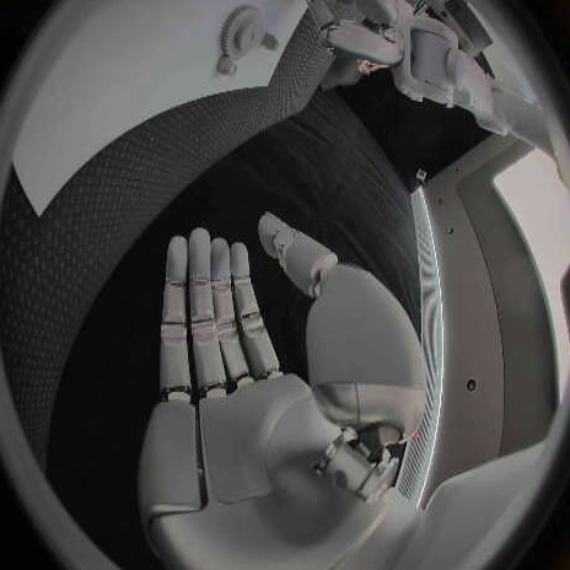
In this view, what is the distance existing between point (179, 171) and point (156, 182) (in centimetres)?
4.9

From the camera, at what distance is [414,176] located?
6.344 feet

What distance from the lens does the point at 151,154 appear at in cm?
13.4

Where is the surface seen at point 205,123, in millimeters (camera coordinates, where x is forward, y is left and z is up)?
(188, 121, 198)

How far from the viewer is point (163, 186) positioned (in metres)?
0.193

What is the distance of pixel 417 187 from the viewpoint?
2027 millimetres

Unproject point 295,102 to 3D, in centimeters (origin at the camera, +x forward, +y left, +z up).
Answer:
(43.4, -3.8, 50.1)

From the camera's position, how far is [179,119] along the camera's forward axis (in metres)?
0.140

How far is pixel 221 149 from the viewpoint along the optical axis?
0.283 meters

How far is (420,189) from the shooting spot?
6.448 ft

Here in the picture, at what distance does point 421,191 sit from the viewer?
6.354 feet

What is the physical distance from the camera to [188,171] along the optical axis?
23.0 cm

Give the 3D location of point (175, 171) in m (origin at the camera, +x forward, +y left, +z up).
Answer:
(0.198, 0.170, 0.140)
